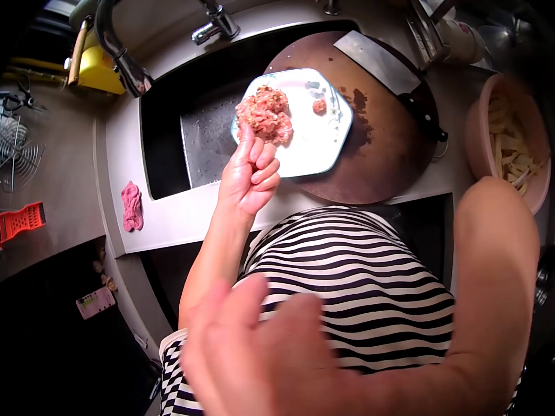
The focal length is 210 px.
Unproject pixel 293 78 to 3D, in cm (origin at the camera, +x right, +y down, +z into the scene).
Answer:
(2.3, -23.6, 33.8)

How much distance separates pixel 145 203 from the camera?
0.51 m

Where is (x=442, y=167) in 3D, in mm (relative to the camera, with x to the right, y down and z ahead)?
(357, -94, 357)

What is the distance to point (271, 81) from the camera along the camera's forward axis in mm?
343

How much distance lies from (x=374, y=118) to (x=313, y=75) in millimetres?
138

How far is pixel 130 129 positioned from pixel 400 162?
69.2 cm

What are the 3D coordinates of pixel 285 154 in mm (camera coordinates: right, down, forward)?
(14, -96, 377)

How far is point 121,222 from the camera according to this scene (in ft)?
1.75

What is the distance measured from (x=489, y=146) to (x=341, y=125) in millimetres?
290

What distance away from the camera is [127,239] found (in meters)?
0.54

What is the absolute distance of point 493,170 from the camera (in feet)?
0.75

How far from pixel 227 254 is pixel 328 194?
0.21 meters

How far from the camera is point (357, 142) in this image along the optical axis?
0.36 meters

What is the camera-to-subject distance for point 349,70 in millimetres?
335

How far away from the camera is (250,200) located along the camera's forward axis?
0.27 m

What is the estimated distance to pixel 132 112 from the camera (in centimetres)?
47.6
